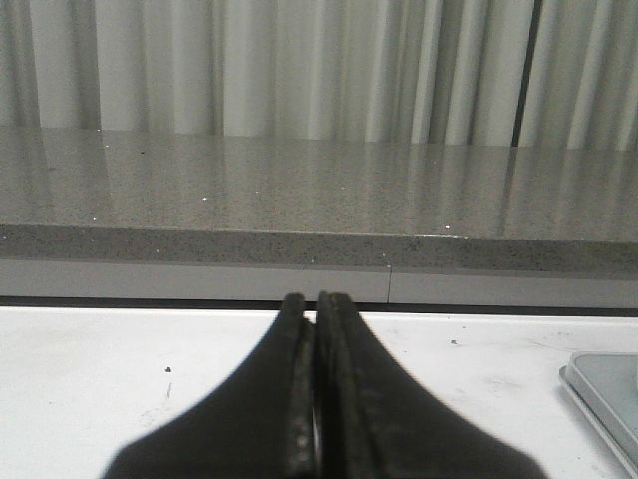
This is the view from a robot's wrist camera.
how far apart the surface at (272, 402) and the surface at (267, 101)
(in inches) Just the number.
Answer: 42.9
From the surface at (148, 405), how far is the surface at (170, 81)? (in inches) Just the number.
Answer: 31.9
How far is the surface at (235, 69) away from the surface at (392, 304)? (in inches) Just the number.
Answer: 27.2
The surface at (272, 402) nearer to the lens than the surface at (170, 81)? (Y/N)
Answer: Y
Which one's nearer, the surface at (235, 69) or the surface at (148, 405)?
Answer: surface at (148, 405)
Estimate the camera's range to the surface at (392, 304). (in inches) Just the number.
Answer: 22.7
